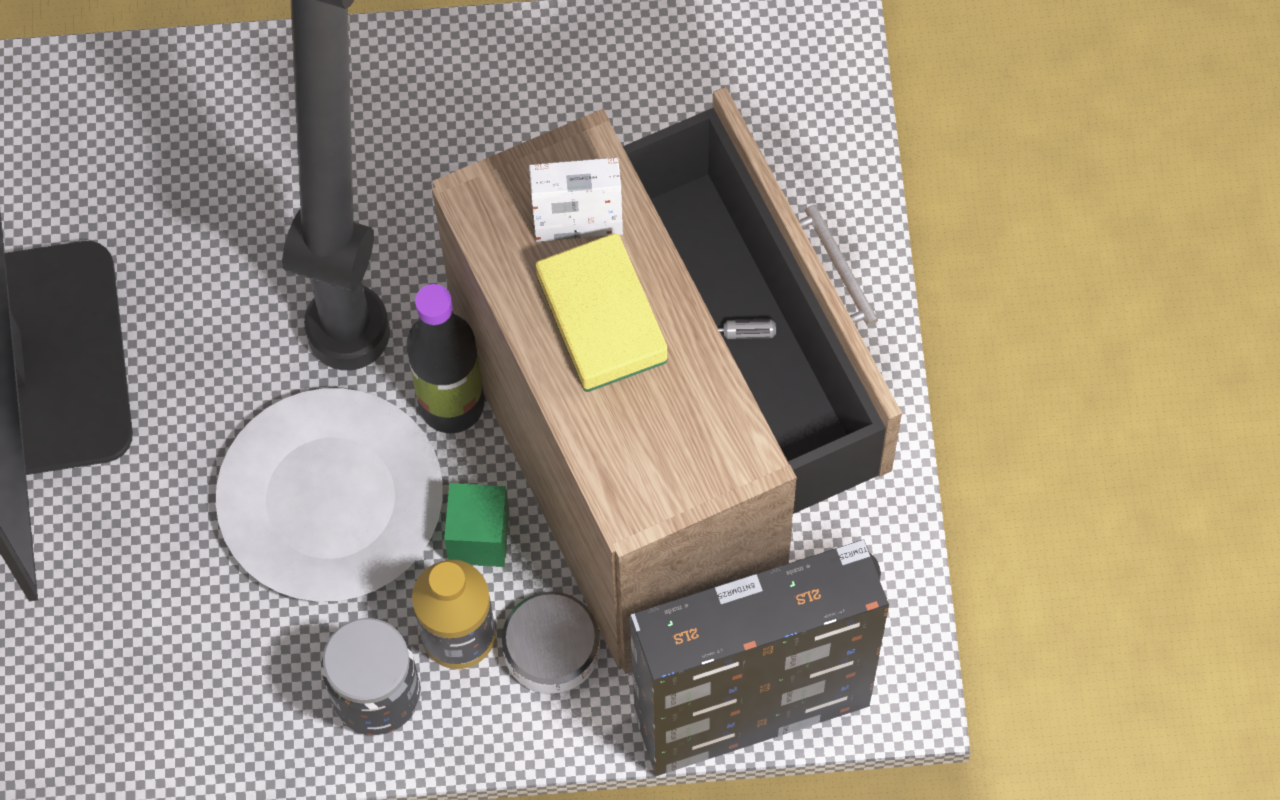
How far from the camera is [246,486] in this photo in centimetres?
286.5

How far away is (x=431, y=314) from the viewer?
2685mm

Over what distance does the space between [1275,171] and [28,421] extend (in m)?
1.53

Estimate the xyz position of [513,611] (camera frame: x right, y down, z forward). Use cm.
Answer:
(-11.0, 18.5, 279.4)

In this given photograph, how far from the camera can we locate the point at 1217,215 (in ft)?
11.98

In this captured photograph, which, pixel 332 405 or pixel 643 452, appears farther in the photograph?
pixel 332 405

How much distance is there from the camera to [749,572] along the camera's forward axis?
8.877ft

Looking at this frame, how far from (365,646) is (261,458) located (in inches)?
9.93

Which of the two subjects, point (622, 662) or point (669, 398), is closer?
point (669, 398)

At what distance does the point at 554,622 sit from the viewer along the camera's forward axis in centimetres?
278.8

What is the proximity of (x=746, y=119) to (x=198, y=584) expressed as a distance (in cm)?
67.2

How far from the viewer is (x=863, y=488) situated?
9.411 feet

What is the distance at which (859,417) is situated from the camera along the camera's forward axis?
2635 millimetres

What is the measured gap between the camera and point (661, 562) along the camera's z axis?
2575 millimetres

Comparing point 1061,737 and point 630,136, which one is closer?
point 630,136

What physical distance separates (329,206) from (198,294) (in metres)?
0.32

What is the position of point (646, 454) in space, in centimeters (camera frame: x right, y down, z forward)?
(0.5, 4.3, 254.8)
